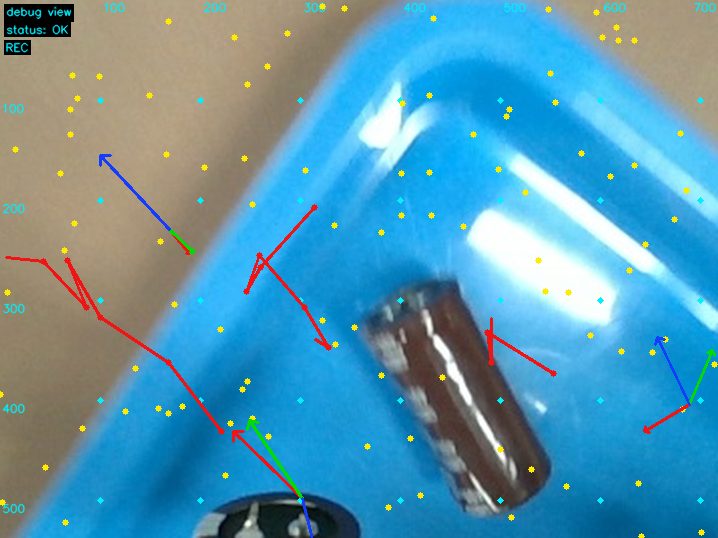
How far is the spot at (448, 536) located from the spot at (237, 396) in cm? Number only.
7.9
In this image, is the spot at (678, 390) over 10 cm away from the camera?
Yes.
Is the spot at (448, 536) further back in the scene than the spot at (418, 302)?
Yes.
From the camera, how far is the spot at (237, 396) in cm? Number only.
21.9
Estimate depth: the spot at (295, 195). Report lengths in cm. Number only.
18.1
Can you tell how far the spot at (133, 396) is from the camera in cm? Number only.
18.4
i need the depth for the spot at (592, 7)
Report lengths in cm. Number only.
21.6
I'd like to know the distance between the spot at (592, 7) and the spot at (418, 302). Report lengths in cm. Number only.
9.3
